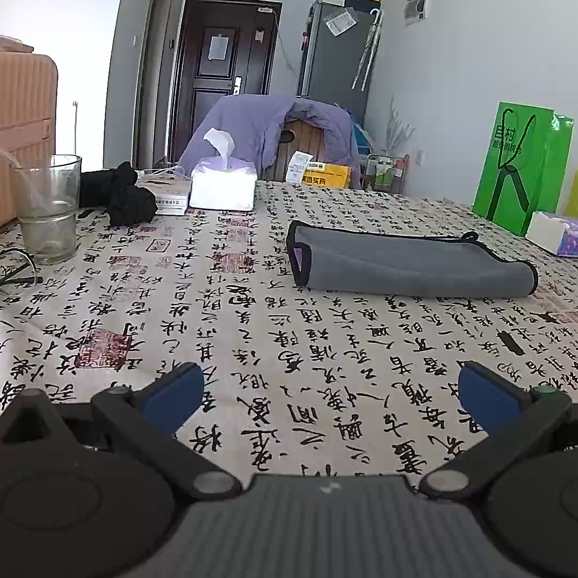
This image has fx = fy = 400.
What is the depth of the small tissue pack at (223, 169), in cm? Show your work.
True size ≈ 9.6 cm
Edge pixels: (194, 168), (256, 172)
Size in pixels = √((256 - 194)² + (172 - 168)²) = 62 px
Depth = focal length · true size / size in pixels = 400 · 9.6 / 62 = 61.9 cm
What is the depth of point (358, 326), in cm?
35.3
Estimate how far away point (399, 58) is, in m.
2.500
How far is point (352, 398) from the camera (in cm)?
26.3
